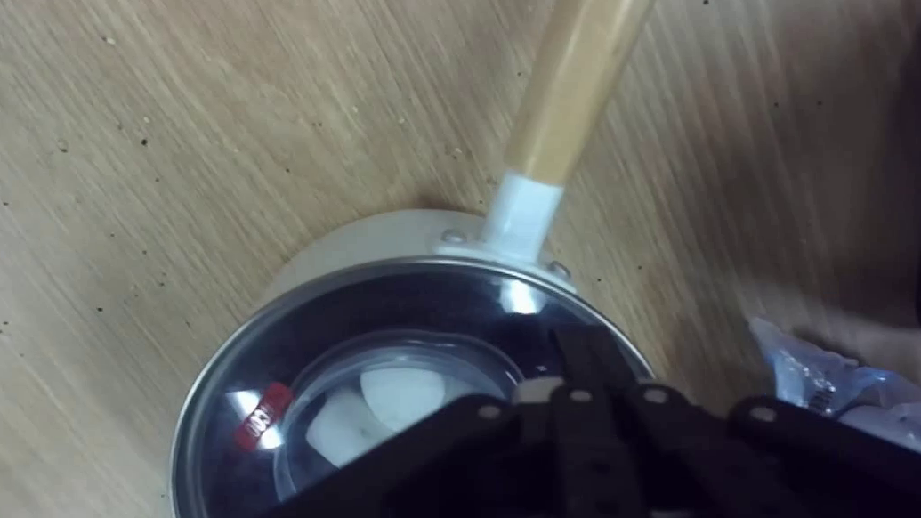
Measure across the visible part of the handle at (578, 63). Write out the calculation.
Physical span ~ 2.3 cm
Opposite edges: (540, 46), (616, 81)
Apparent span = sqrt((616 - 540)**2 + (81 - 46)**2) = 84 px
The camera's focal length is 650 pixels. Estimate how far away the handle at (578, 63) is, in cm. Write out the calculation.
Distance from the camera = focal length * physical span / apparent span = 650 * 2.3 / 84 = 17.8 cm
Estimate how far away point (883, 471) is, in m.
0.10
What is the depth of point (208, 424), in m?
0.19
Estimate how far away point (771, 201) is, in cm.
27.2
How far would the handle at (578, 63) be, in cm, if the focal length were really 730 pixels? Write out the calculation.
Distance from the camera = focal length * physical span / apparent span = 730 * 2.3 / 84 = 20.0 cm
